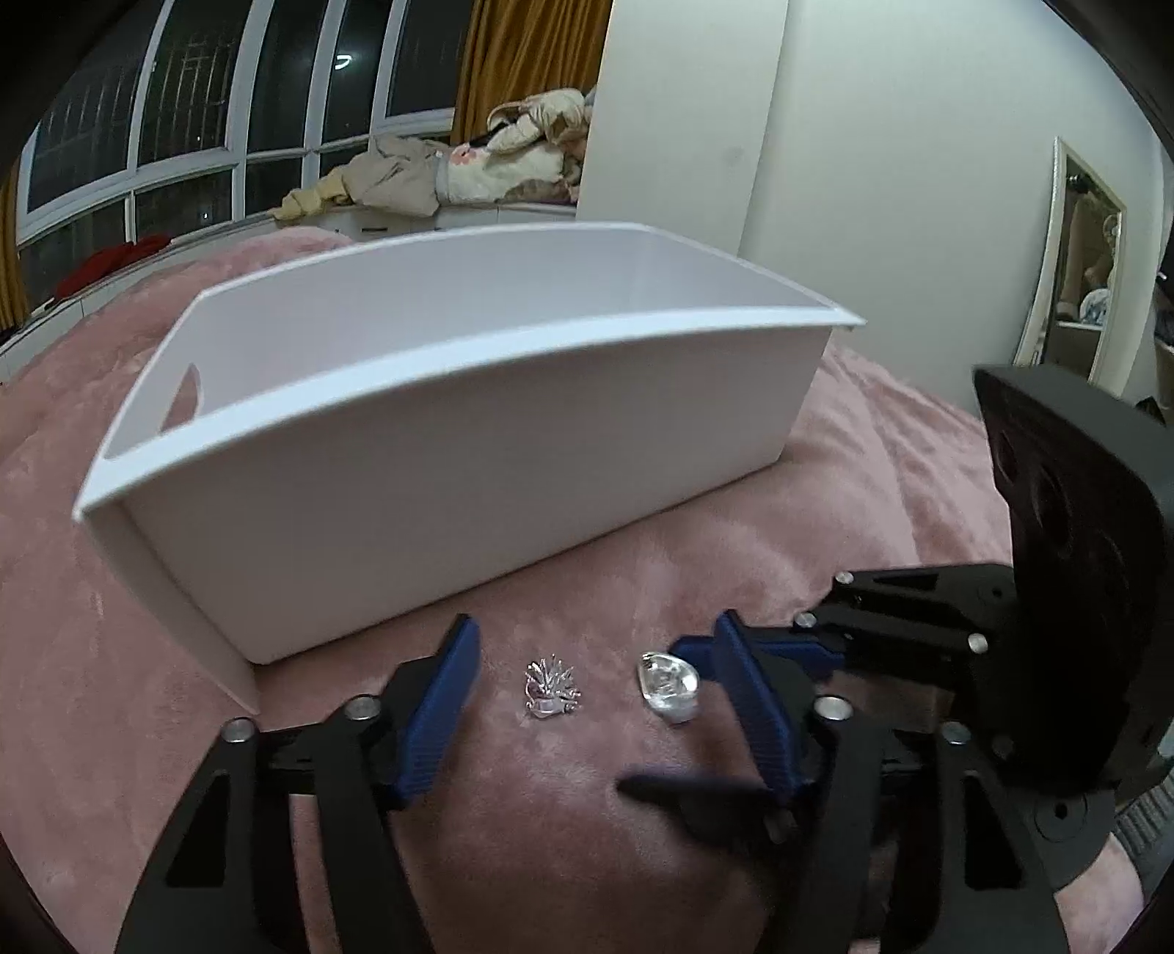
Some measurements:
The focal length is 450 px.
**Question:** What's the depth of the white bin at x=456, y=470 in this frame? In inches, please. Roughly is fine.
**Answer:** Looks like 5 inches.

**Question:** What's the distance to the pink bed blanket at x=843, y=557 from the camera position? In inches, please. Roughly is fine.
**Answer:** It's about 7 inches away.

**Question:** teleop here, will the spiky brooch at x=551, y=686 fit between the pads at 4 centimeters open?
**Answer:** yep

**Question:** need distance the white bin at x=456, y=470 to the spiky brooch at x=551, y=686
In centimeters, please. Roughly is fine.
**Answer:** They're about 7 centimeters apart.

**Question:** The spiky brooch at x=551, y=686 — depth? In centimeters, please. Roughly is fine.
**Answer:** The depth is 13 centimeters.

